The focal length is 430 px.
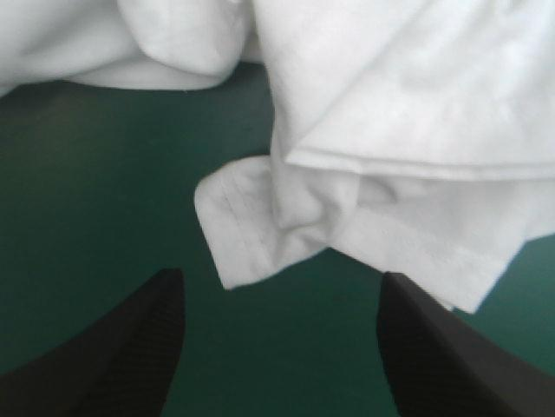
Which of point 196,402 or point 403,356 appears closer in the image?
point 403,356

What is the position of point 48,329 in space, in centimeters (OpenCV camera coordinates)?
(-11.1, 6.9, 21.0)

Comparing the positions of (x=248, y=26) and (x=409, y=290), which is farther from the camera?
(x=248, y=26)

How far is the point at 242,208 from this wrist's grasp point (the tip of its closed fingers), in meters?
0.067

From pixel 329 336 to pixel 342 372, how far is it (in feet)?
0.058

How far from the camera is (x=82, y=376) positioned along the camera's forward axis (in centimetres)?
6.9

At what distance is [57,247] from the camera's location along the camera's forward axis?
0.201 meters

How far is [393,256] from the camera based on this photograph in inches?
7.16

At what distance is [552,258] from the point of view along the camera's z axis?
0.570 ft

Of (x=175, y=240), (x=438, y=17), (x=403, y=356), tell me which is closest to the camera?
(x=403, y=356)

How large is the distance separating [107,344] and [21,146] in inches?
5.86

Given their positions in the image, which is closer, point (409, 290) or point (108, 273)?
point (409, 290)

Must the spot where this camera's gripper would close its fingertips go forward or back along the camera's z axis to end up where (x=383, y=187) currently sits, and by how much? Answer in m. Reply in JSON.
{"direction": "forward", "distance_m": 0.049}

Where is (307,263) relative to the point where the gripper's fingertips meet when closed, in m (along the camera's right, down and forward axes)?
(0.012, 0.001, 0.066)

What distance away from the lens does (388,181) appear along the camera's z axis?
16.8 cm

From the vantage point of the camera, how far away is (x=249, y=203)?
0.182m

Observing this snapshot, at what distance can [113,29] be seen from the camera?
172 mm

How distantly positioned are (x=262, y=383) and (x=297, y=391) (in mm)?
17

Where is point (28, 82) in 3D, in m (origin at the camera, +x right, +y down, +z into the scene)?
(-0.107, -0.046, 0.186)

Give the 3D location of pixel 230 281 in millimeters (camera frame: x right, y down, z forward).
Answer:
(-20, 40, 184)

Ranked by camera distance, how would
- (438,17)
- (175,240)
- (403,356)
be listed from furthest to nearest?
(175,240)
(438,17)
(403,356)

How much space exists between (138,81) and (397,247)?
0.129m

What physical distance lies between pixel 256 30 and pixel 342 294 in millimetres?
116

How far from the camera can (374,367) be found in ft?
0.632

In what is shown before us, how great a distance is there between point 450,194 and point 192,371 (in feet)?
0.467

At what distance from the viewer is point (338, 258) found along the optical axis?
186mm

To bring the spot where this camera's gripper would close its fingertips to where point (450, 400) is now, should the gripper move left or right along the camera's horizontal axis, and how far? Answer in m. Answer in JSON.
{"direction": "right", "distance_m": 0.030}
